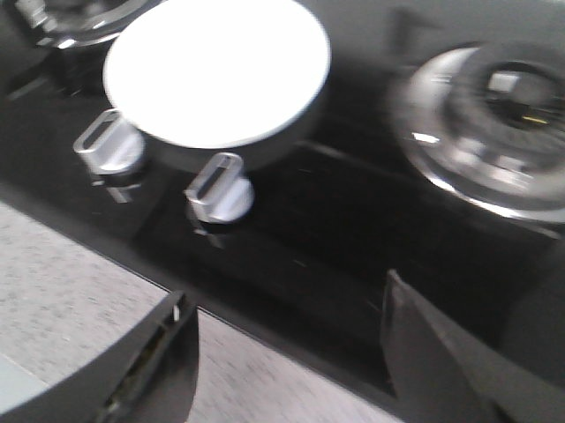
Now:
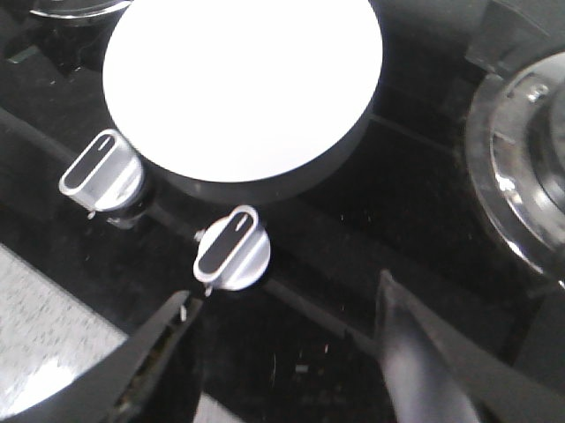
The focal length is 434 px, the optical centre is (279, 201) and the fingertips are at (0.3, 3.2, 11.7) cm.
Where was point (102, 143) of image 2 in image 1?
[109, 117]
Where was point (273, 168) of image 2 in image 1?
[249, 130]
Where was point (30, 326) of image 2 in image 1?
[45, 272]
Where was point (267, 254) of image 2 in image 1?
[251, 195]
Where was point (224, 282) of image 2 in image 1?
[215, 212]
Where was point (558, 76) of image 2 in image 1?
[456, 66]
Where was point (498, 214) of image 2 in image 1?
[416, 156]
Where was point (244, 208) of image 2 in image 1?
[228, 154]
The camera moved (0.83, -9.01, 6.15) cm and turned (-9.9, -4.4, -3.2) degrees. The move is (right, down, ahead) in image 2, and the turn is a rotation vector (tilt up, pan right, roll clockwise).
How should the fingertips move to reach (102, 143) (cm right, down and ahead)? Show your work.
Same point in image 1: (109, 117)
Lens distortion: small
Corrected for the turn = (109, 117) rotated by (9.9, 4.4, 3.2) degrees = (146, 30)
Parallax in y = 30 - 143 = -113 px
Pixels from centre = 30 - 201 = -171 px
Depth = (focal length * move down - pixels from centre * move ahead) / parallax = (434 * (-9.01) - (-171) * 6.15) / (-113) = (-3910.34 - (-1051.65)) / (-113) = -2858.69 / (-113) = 25.3 cm
Right of the camera = (x - centre x) * depth / focal length = (102 - 279) * 25.3 / 434 = -10.3 cm
Down from the camera = (y - centre y) * depth / focal length = (143 - 201) * 25.3 / 434 = -3.4 cm
From the fingertips = (right, down, depth) - fingertips = (-10.3, -3.4, 25.3) - (0.3, 3.2, 11.7) = (-10.6, -6.6, 13.6) cm
Between the fingers? no
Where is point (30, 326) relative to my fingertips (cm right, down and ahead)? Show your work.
Same point in image 1: (45, 272)
Lens distortion: small
Corrected for the turn = (45, 272) rotated by (9.9, 4.4, 3.2) degrees = (87, 184)
Parallax in y = 184 - 326 = -142 px
Pixels from centre = 184 - 201 = -17 px
Depth = (focal length * move down - pixels from centre * move ahead) / parallax = (434 * (-9.01) - (-17) * 6.15) / (-142) = (-3910.34 - (-104.55)) / (-142) = -3805.79 / (-142) = 26.8 cm
Right of the camera ~ -15.2 cm
Down from the camera ~ 7.7 cm
From the fingertips = (right, down, depth) - fingertips = (-15.2, 7.7, 26.8) - (0.3, 3.2, 11.7) = (-15.5, 4.5, 15.1) cm
Between the fingers? no
